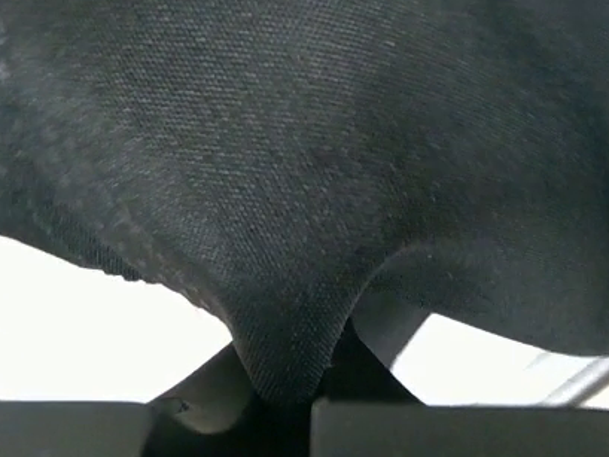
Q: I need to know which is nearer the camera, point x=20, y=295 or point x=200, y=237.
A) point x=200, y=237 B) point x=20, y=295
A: A
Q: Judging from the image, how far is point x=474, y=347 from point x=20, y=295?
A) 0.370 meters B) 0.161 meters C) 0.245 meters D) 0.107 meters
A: A
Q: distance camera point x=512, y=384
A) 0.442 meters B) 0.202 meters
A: A
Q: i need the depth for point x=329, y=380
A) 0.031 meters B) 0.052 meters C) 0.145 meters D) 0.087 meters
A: D
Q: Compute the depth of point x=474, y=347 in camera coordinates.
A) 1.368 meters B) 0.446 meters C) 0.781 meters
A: B
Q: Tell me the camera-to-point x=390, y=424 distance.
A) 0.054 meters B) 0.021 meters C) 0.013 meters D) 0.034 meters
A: D
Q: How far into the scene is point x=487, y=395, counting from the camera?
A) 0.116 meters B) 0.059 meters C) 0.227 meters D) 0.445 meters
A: D
